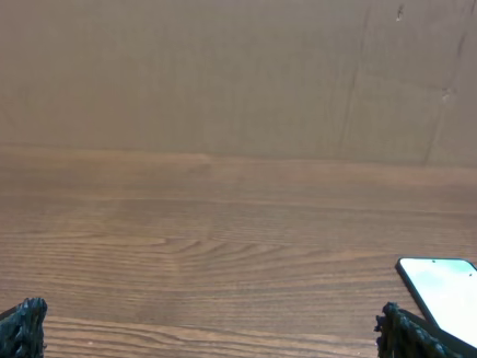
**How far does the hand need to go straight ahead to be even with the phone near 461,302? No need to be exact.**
7 in

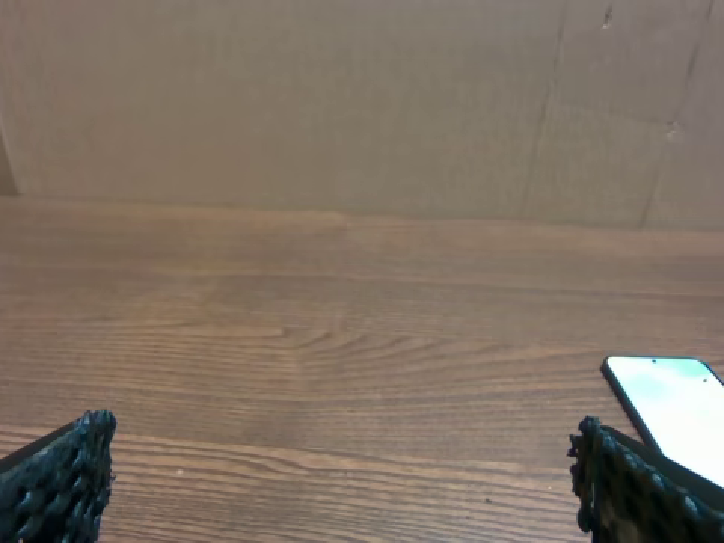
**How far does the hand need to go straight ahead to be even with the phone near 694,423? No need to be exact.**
7 in

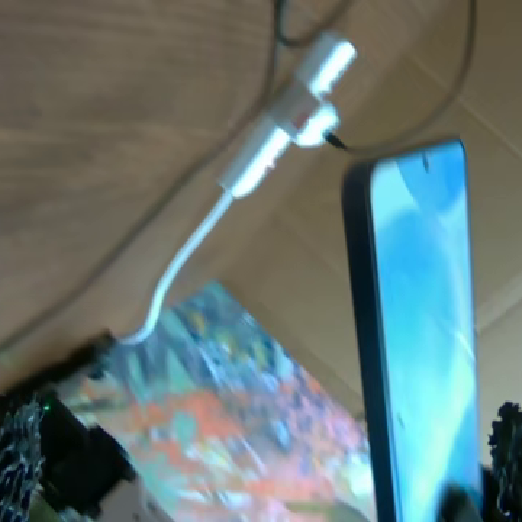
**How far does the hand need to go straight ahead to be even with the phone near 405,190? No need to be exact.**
2 in

